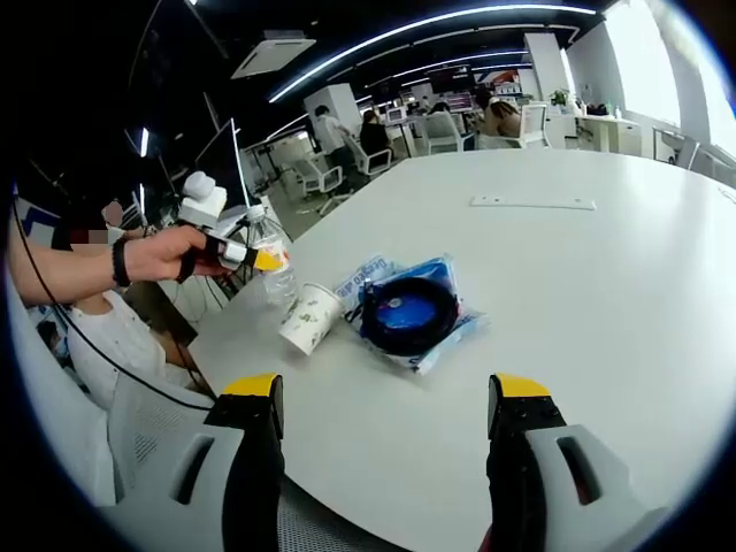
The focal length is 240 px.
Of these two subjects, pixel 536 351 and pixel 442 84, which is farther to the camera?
pixel 442 84

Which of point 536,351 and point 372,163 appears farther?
point 372,163

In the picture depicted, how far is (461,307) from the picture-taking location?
0.267m

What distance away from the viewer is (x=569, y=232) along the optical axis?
315 mm

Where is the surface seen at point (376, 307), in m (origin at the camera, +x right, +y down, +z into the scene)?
(-0.003, 0.045, 0.283)

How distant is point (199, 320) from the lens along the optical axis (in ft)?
4.756

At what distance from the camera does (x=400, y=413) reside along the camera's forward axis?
200 millimetres

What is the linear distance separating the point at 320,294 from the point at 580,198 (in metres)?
0.558

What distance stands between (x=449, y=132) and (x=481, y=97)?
1.903 ft

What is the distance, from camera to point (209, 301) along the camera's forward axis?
4.945 feet

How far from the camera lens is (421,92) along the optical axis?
4086 millimetres

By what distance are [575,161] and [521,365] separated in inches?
30.78

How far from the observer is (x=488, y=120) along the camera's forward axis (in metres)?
1.976

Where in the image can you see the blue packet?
[370,276]

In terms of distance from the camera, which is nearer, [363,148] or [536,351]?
[536,351]

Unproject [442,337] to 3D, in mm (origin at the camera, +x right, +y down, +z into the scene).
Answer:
(63, 68, 231)

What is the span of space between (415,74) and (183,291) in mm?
5818

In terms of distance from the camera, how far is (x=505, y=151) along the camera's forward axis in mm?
803
